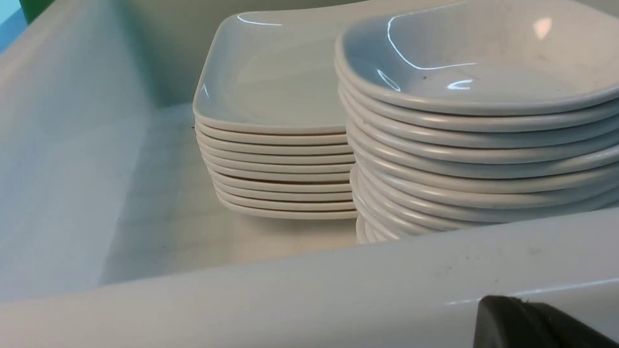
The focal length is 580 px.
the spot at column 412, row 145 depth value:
21 centimeters
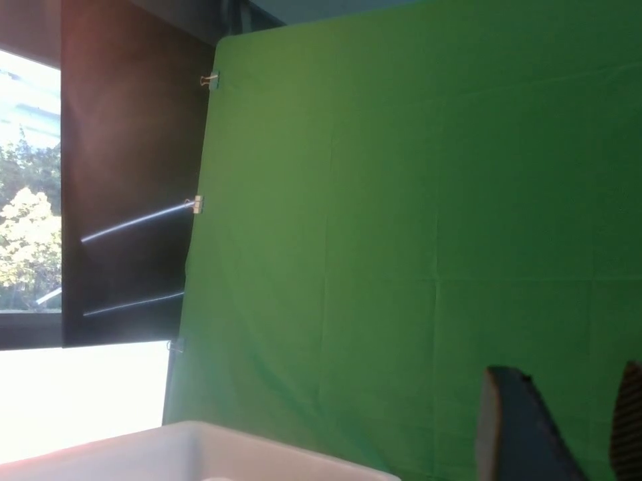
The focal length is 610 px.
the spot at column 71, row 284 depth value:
120 centimeters
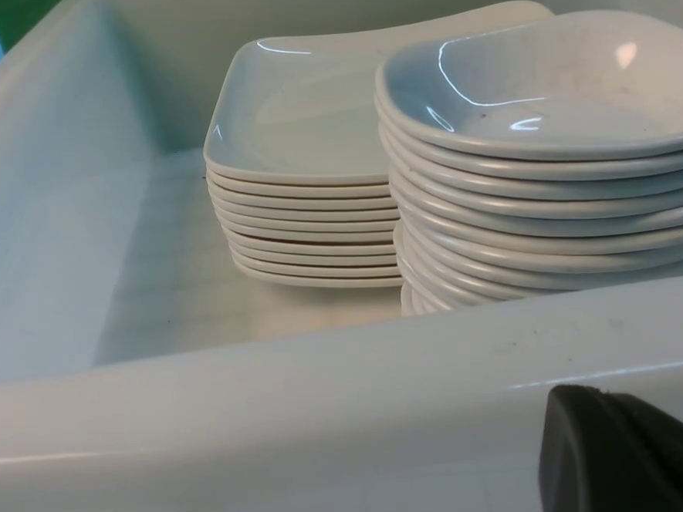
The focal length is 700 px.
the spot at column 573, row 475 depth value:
9 centimeters
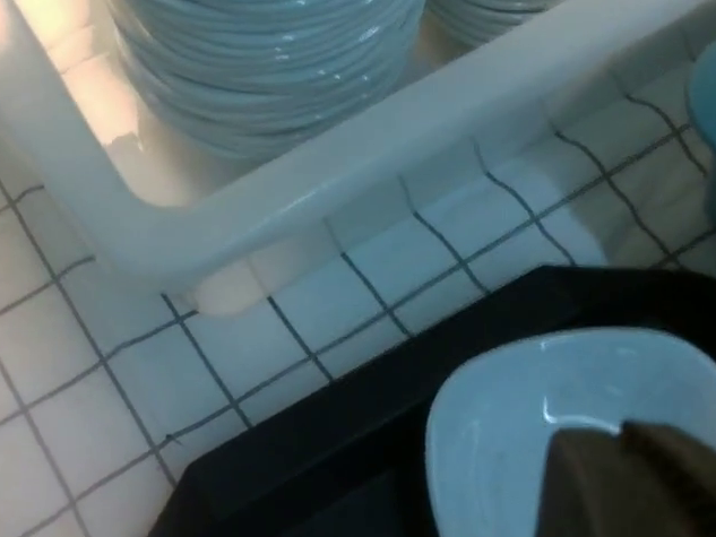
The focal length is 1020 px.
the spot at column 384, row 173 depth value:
33 centimeters
